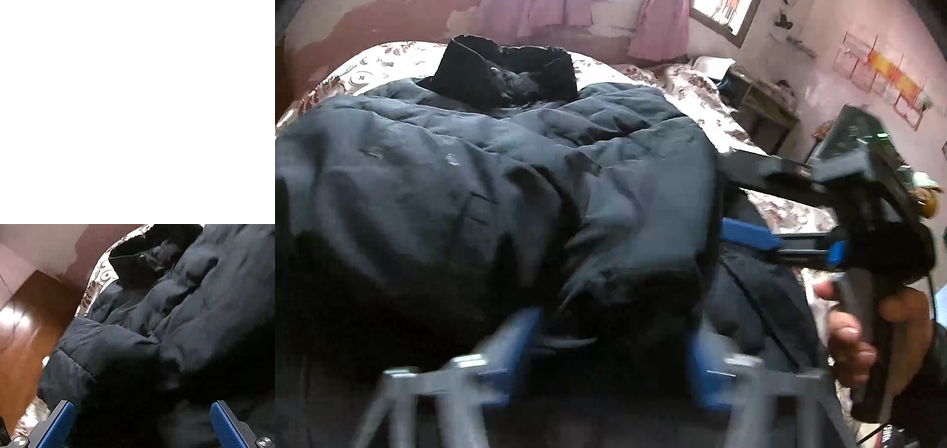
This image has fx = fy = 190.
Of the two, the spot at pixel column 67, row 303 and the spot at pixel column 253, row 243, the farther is the spot at pixel column 67, row 303.
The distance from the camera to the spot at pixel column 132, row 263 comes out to 37.8 cm.
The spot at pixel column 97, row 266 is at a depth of 89.4 cm.
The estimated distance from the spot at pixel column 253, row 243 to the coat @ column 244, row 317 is 8.2 cm.
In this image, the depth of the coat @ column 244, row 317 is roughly 11.4 cm.
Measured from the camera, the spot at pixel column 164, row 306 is 23.9 cm away.
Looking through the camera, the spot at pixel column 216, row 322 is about 13.7 cm away.
